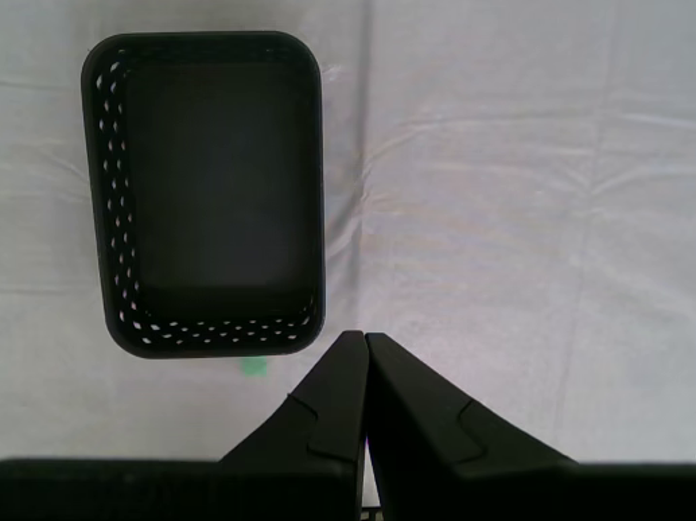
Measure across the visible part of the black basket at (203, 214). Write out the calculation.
Actual span ≈ 19.5 cm
Edges: (200, 34), (206, 356)
Span in the image = √((206 - 200)² + (356 - 34)²) = 322 px
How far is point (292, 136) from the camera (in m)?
0.36
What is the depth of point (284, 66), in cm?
34.9
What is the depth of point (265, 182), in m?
0.37
